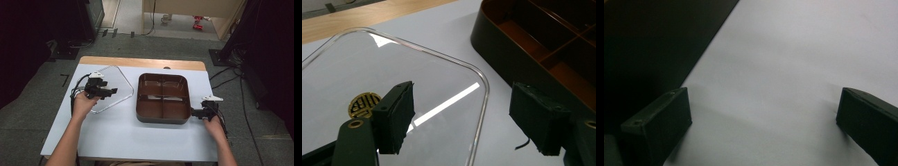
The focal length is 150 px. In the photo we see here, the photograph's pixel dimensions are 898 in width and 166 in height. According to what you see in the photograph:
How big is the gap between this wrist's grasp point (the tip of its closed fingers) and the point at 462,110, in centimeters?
9.0

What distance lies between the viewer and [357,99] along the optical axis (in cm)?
15.0

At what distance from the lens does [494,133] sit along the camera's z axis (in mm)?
188

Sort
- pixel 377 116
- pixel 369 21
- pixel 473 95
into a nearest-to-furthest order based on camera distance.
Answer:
pixel 377 116
pixel 473 95
pixel 369 21

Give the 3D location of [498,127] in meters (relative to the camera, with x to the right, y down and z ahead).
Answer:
(0.064, 0.057, 0.193)

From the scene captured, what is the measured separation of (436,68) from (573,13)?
12.89 inches

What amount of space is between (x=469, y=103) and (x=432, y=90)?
0.053 metres

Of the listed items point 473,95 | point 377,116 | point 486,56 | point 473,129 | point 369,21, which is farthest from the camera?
point 369,21

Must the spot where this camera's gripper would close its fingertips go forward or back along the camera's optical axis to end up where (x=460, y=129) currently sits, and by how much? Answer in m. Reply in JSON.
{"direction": "forward", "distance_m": 0.072}

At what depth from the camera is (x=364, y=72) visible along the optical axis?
0.682 ft

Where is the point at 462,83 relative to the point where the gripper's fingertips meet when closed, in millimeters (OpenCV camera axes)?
(10, -7, 106)

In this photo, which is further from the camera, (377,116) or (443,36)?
(443,36)

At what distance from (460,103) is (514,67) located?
9.0cm

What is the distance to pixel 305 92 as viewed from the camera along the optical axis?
184 millimetres

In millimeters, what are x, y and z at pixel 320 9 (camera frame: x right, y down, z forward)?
(-1204, -693, 1400)

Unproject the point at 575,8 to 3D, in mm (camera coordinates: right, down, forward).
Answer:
(266, -159, 315)

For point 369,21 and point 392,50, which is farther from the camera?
point 369,21

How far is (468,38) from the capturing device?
27.0 centimetres

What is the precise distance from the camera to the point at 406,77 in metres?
0.212

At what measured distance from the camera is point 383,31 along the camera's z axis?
25.2 centimetres

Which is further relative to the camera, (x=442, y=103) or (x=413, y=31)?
(x=413, y=31)

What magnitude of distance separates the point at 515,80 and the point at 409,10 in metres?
0.254

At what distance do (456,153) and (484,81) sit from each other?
0.355 ft

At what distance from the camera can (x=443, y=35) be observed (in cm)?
26.5

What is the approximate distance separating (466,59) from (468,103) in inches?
3.00

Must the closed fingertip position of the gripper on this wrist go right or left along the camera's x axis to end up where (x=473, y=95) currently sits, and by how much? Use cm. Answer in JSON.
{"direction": "right", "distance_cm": 2.5}

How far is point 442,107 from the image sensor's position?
197mm
